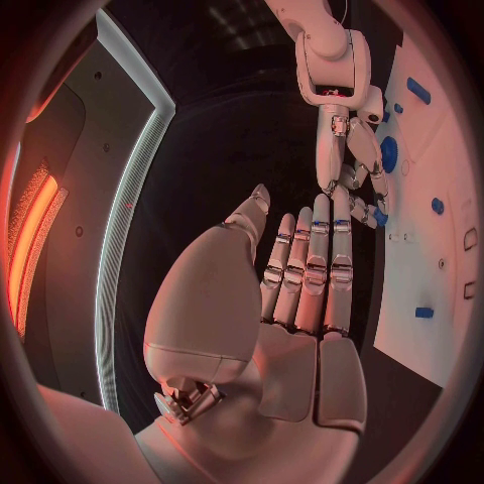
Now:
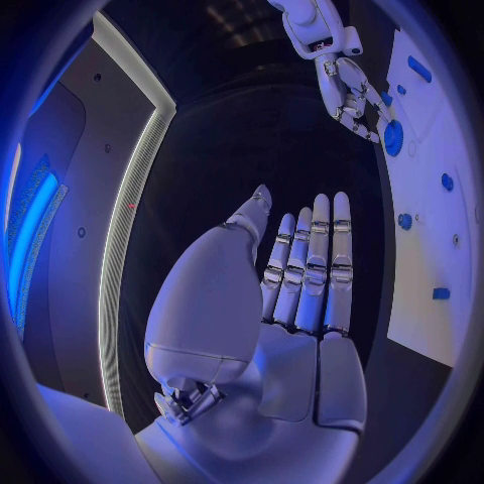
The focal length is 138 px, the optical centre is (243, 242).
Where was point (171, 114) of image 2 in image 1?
[171, 115]
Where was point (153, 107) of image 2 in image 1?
[153, 107]
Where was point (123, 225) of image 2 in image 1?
[121, 224]
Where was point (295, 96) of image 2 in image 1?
[294, 102]
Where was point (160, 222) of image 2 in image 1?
[158, 223]
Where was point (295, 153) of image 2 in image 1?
[292, 160]
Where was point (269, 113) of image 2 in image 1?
[268, 119]
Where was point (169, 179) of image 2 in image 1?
[168, 181]
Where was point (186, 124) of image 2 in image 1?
[185, 126]
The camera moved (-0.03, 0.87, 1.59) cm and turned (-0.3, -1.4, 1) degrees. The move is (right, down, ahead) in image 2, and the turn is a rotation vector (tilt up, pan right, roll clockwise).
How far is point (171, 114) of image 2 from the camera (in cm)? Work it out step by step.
Match in image 1: (171, 115)
Lens distortion: too large to triangulate
Depth ≈ 111.0 cm
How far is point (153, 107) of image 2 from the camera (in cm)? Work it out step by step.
Match in image 1: (153, 107)
Lens distortion: too large to triangulate
Depth ≈ 95.8 cm
